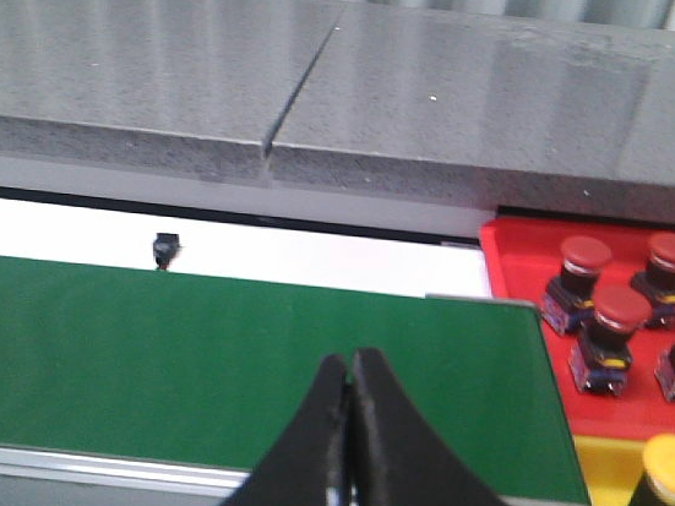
Point 287,474 is how far from the camera? Use mm.
Answer: 76 mm
i need the depth for point 472,21
Use mm.
Answer: 960 mm
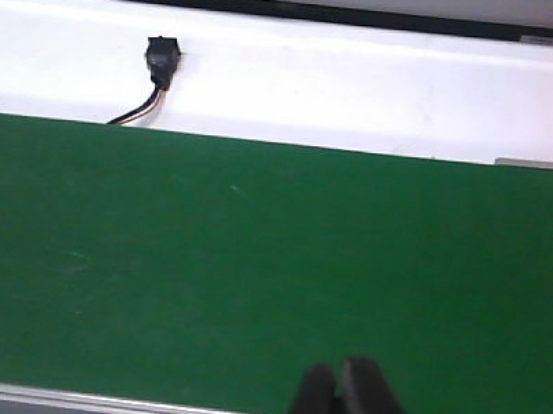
Point 537,17 is how far from the camera? Use mm.
Answer: 483 mm
i need the depth for point 438,327
Use mm.
Answer: 303 mm
